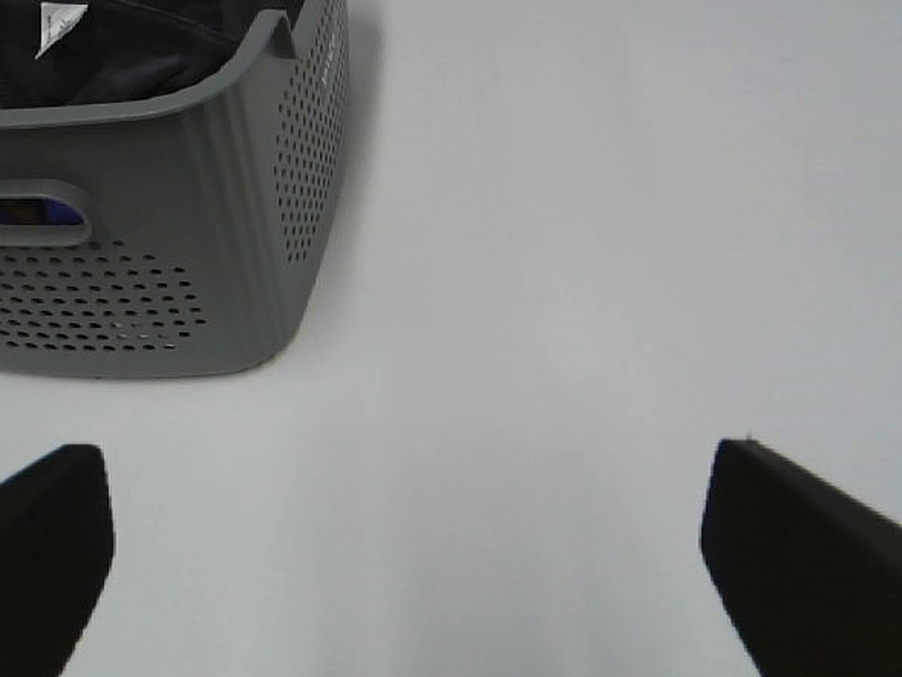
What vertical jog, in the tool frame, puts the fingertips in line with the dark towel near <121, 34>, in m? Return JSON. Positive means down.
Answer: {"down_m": -0.059}
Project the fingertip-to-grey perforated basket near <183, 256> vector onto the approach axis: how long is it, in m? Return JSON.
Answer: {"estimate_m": 0.225}
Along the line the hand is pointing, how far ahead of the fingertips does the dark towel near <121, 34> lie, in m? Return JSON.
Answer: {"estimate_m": 0.364}
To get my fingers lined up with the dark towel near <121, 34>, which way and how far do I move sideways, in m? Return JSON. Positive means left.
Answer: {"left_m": 0.160}
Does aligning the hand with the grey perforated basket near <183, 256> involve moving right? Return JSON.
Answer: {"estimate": false}
